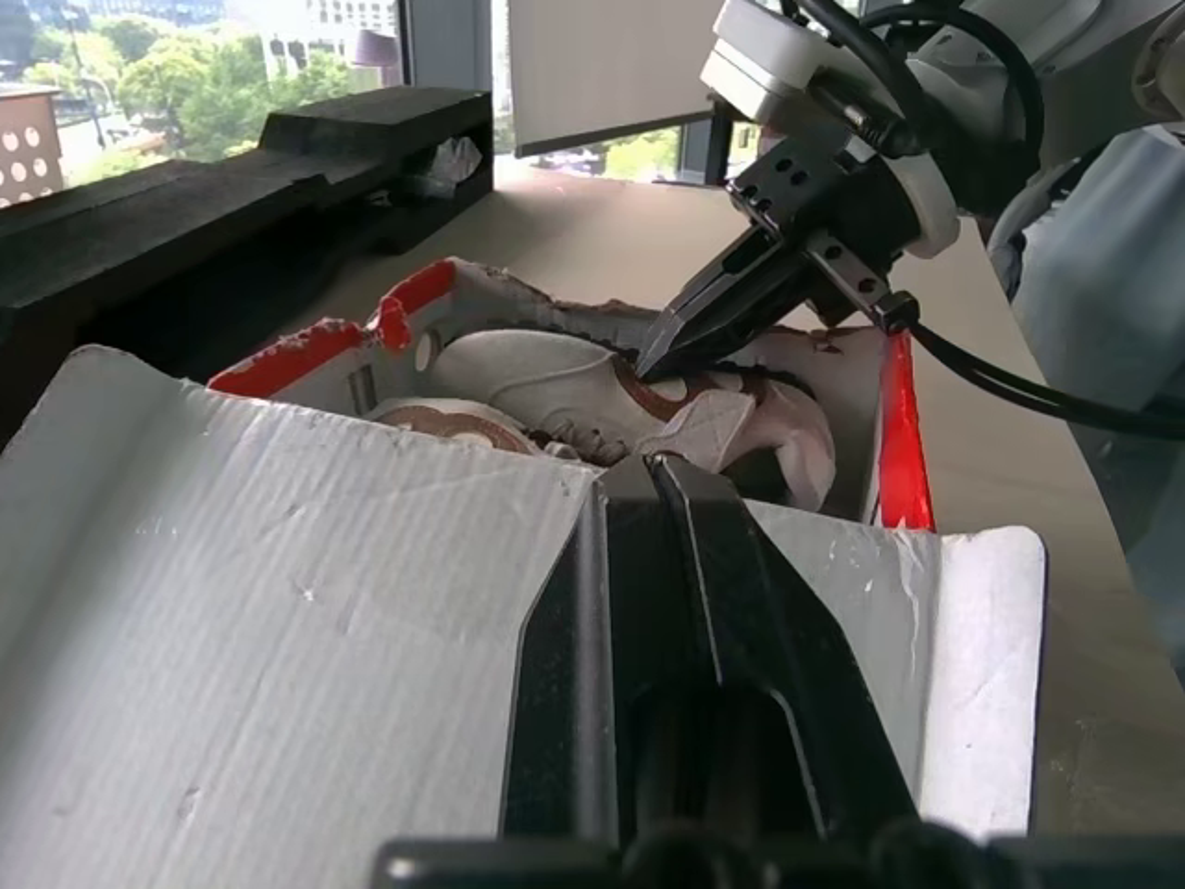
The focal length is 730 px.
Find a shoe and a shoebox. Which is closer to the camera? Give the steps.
Shoe: at (565, 388), depth ≈ 25.1 cm
Shoebox: at (269, 591), depth ≈ 13.7 cm
Compare the depths: 13.7 < 25.1
Answer: shoebox
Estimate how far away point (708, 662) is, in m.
0.060
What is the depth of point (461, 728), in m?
0.120
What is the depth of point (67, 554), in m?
0.148
